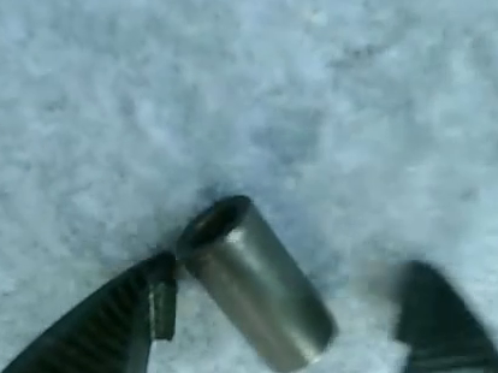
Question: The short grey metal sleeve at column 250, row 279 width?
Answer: Approximately 1.7 cm.

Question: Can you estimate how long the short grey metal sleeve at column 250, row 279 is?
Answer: Around 3.7 cm, longest side.

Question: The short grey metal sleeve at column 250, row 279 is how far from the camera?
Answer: The depth is 10.2 cm.

